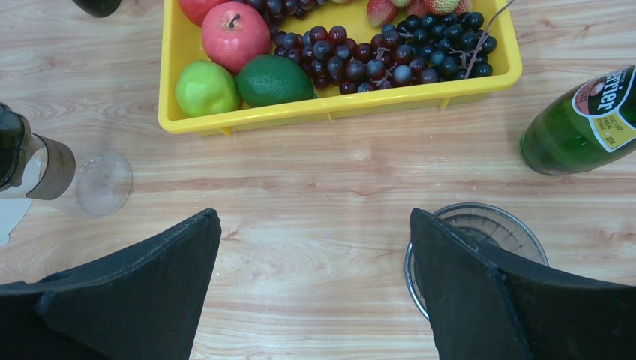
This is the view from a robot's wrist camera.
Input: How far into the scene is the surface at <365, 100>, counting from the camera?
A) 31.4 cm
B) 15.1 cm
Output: A) 31.4 cm
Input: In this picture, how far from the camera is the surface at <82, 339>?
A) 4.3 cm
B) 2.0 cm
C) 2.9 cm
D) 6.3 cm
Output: D) 6.3 cm
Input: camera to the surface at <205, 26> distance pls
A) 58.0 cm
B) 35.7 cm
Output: B) 35.7 cm
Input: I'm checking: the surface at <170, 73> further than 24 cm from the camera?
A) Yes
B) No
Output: A) Yes
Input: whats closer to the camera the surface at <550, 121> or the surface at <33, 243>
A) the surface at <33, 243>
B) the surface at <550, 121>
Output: B) the surface at <550, 121>
